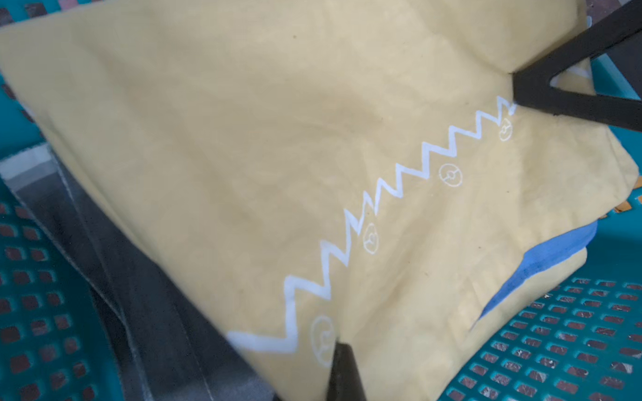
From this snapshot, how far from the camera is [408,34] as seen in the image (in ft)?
0.485

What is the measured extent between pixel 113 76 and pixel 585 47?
0.192m

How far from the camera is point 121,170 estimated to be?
0.087 m

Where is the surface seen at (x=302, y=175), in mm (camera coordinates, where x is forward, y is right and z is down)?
(115, -7, -9)

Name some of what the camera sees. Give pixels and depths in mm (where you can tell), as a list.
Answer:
- basket floor [551,366]: 165 mm
- pillowcase [310,125]: 124 mm
- grey cloth [175,341]

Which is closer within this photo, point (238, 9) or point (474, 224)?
point (238, 9)

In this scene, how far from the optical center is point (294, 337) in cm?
8.0

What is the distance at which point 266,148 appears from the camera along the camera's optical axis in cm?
11.2

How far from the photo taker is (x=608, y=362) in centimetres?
15.4

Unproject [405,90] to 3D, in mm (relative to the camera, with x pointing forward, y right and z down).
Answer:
(149, 41, -50)

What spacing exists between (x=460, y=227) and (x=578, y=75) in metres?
0.091

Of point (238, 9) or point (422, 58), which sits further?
point (422, 58)

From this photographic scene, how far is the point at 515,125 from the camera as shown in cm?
16.8

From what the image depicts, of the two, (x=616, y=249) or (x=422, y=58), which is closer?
(x=422, y=58)

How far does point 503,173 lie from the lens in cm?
16.7

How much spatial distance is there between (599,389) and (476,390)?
0.052 m

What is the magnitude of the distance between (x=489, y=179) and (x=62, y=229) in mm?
210

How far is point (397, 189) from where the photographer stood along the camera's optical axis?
0.140 metres
